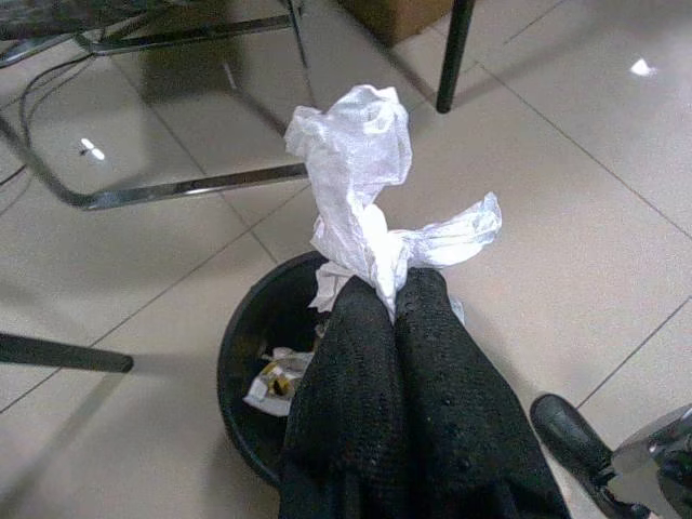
The range from the camera to pixel (596, 184) is 73.9 centimetres.
The camera's distance to pixel (489, 293) comes out to 67.5 centimetres.
Along the camera's viewing axis, pixel (249, 66) is 83.1 centimetres out.
In this image, the depth of pixel (628, 373) is roughly 62.9 centimetres.
The camera's distance to pixel (452, 103) comes out to 79.6 centimetres.
Of pixel (183, 167) and pixel (252, 383), nearest the camera position is pixel (252, 383).
